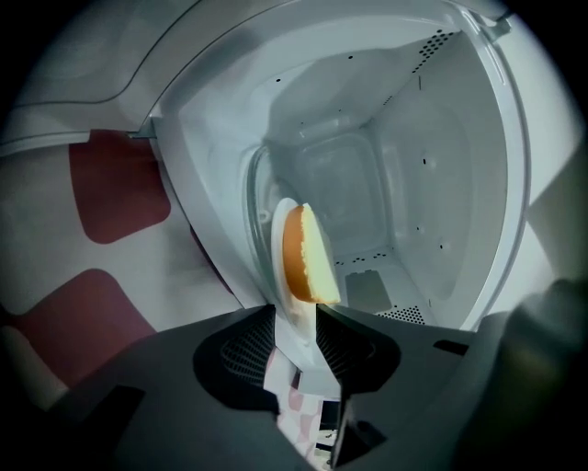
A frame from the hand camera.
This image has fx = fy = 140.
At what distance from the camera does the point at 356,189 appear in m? 0.270 metres
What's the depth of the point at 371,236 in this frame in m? 0.306 metres
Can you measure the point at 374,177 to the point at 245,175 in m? 0.270 metres
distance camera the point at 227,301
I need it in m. 0.100 metres
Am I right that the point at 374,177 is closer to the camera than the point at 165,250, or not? No
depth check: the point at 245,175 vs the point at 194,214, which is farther The point at 245,175
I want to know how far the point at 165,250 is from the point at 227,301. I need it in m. 0.060 metres
